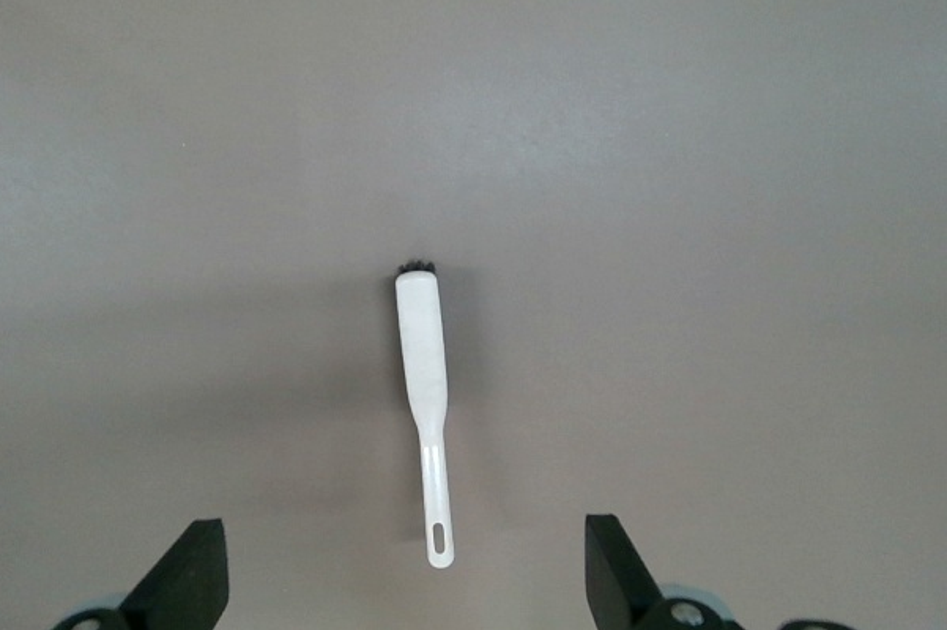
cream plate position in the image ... cream plate not found
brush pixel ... (423, 347)
